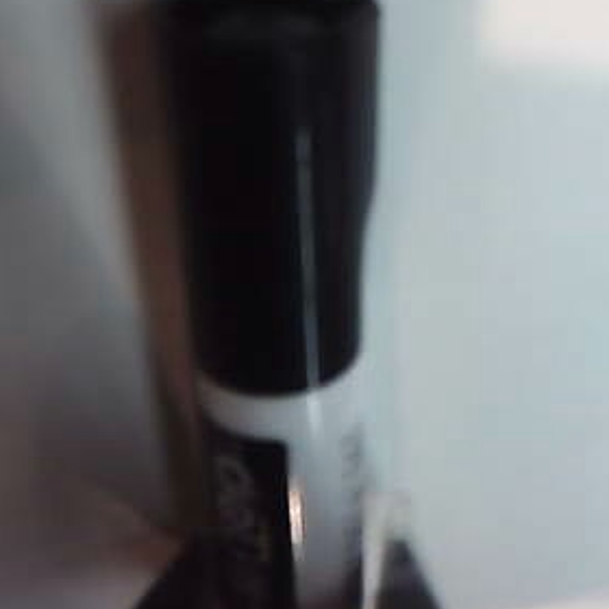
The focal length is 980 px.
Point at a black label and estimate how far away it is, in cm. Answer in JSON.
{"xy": [249, 470], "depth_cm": 8.6}
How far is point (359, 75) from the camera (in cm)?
7.6
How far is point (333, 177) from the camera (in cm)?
7.5
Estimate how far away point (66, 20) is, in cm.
7.8
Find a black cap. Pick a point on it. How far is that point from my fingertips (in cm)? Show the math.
Where the fingertips would meet: at (298, 577), depth ≈ 9.5 cm
Black cap: at (268, 57), depth ≈ 6.9 cm
Ahead = object depth - fingertip depth = 6.9 - 9.5 = -2.6 cm
Right of the fingertips ≈ 0.0 cm
Down from the fingertips ≈ -4.7 cm
Straight-line distance = √(ahead² + right² + down²) = √((-2.6)² + 0.0² + (-4.7)²) = 5.4 cm
